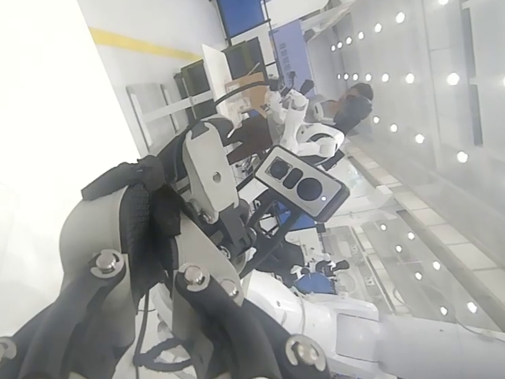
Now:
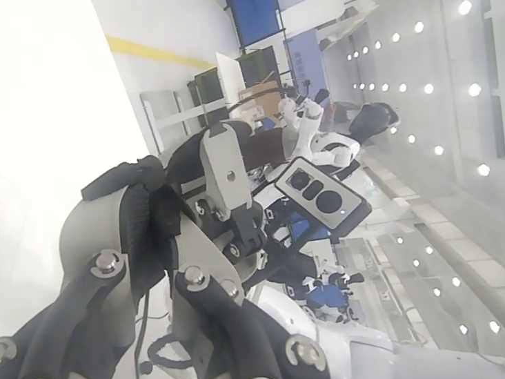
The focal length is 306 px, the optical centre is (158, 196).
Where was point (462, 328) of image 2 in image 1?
[442, 310]
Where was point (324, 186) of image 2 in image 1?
[304, 174]
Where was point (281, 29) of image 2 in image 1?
[266, 20]
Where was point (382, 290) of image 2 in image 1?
[367, 275]
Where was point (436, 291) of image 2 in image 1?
[417, 275]
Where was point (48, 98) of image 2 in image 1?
[32, 94]
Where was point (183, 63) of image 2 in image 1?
[169, 55]
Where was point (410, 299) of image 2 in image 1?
[393, 283]
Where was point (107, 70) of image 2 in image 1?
[92, 65]
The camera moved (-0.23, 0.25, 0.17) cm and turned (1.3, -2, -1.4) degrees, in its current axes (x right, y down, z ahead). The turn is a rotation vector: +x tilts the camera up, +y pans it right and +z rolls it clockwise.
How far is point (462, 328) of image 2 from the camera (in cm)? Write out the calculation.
In image 1: (442, 310)
Lens distortion: small
Corrected for the turn = (442, 310) rotated by (-1.3, 2, 1.4) degrees = (462, 329)
Shift in y = 329 - 328 = 1 px, too small to triangulate
Depth by eye ≈ 449.6 cm
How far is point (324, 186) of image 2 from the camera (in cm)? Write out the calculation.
In image 1: (304, 174)
Lens distortion: small
Corrected for the turn = (304, 174) rotated by (-1.3, 2, 1.4) degrees = (318, 184)
Shift in x = 318 - 324 = -6 px, too small to triangulate
Depth by eye ≈ 24.1 cm
